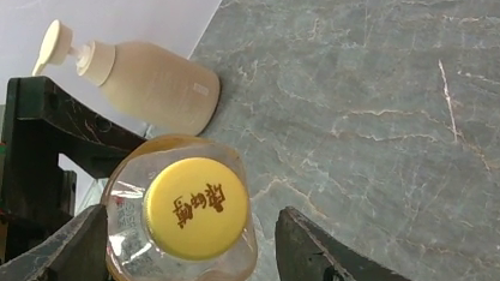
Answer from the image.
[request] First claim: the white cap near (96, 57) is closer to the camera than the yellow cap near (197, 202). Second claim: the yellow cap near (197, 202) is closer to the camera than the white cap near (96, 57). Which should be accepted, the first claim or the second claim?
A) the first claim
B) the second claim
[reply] B) the second claim
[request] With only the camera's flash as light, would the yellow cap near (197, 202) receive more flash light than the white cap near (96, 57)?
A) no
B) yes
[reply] B) yes
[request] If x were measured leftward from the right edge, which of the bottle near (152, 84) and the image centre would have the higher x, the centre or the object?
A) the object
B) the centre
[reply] A) the object
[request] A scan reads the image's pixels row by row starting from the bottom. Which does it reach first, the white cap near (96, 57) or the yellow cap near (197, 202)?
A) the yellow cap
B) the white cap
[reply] A) the yellow cap
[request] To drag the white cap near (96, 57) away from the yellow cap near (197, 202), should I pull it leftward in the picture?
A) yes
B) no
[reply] A) yes
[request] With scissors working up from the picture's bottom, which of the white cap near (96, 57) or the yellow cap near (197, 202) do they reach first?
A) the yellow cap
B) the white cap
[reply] A) the yellow cap
